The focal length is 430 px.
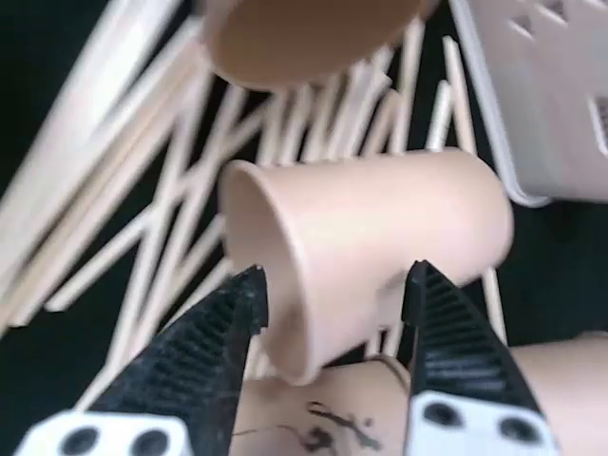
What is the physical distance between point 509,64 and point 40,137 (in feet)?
0.62

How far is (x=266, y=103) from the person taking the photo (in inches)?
7.24

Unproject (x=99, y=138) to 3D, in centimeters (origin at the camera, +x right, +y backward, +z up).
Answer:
(-7.8, -16.9, 3.3)

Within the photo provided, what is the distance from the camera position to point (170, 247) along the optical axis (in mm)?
178

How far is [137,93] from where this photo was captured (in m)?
0.17

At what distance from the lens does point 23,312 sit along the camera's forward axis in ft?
0.55

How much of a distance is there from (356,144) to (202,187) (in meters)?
0.07

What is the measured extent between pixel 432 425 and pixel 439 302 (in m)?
0.04

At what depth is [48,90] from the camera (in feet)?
0.54

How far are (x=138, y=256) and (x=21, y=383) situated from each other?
0.07 metres

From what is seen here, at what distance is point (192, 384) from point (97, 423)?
0.02 meters

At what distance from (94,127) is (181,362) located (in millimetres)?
114

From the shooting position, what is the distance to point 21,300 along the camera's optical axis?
167 mm

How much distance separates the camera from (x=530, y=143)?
0.19 metres

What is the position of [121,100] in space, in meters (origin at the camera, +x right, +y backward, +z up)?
(-0.070, -0.171, 0.048)

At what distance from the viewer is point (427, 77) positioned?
7.88 inches

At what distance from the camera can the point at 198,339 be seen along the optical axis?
0.334 feet

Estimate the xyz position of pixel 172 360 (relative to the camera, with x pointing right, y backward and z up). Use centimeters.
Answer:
(-2.8, -9.6, -3.1)
